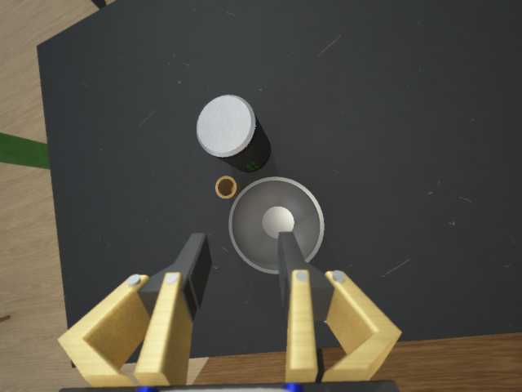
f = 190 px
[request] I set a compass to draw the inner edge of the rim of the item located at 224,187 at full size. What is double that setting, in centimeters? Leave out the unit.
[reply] 2.5
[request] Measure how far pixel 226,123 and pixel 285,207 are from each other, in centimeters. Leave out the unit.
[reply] 15.3
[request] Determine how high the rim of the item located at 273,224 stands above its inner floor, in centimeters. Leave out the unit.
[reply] 4.2
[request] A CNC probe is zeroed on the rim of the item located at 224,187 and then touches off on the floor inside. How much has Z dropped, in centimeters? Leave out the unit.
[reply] 4.7
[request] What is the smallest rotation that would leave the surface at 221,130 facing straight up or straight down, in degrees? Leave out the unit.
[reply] 0
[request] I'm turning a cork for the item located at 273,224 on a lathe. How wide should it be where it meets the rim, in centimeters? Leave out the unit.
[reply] 12.4
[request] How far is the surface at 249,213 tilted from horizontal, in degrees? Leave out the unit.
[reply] 41
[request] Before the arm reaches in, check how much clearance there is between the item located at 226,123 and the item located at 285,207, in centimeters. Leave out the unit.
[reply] 2.4
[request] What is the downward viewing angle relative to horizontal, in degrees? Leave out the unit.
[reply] 77
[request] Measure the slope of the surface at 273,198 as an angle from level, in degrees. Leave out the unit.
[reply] 34
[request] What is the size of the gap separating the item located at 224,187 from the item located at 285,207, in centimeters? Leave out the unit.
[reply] 0.4
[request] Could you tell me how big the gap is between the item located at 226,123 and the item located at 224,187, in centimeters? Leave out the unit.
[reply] 1.6
